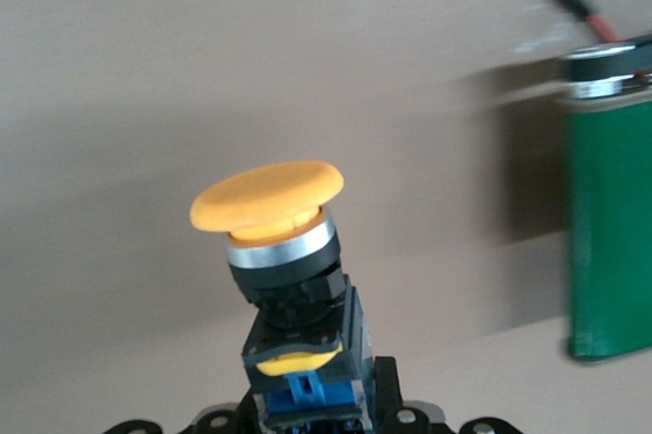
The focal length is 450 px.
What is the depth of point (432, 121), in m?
0.27
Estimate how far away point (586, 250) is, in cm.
23.9
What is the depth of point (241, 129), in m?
0.25
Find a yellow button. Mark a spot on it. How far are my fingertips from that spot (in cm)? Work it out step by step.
Where the fingertips would meet: at (330, 382), depth ≈ 16.4 cm
Yellow button: at (260, 204), depth ≈ 10.0 cm
Forward = object depth − fingertip depth = 10.0 − 16.4 = -6.4 cm
Right of the fingertips ≈ -1.2 cm
Down from the fingertips ≈ -6.4 cm
Distance = √(forward² + right² + down²) = √((-6.4)² + (-1.2)² + (-6.4)²) = 9.1 cm
